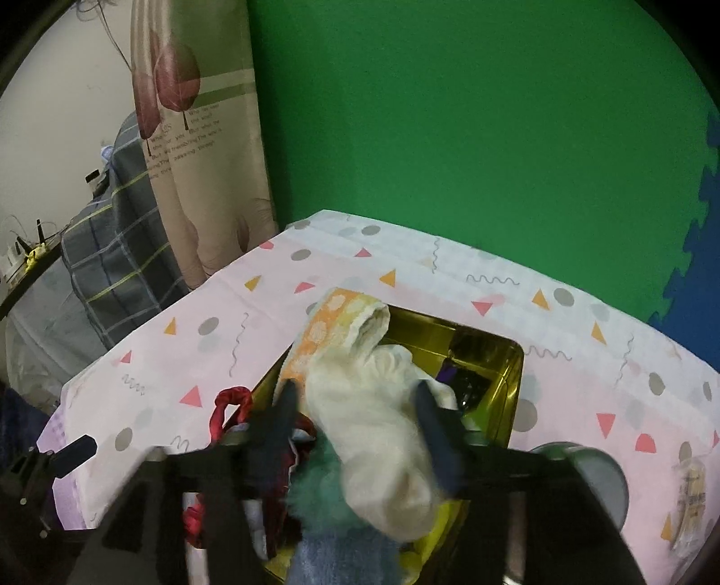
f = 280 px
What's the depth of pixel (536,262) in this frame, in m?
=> 0.313 m
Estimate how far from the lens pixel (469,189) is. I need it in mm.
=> 331 mm
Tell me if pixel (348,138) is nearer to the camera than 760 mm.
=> Yep
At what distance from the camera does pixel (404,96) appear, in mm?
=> 303 mm
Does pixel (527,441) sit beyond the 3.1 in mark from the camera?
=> Yep
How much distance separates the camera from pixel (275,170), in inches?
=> 23.6 in
